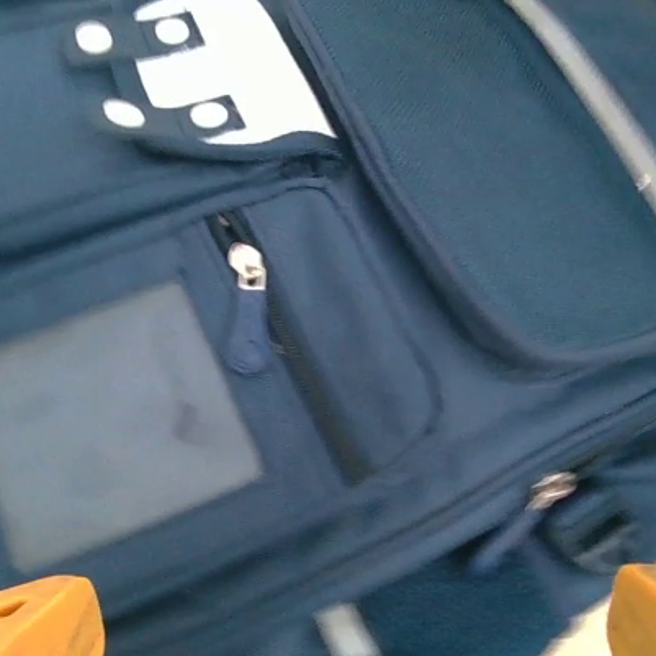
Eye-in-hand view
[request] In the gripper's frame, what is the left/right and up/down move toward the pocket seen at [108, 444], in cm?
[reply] You'd move 7.7cm to the left and 3.7cm down.
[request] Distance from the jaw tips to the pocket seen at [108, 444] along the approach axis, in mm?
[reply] Something like 100mm.
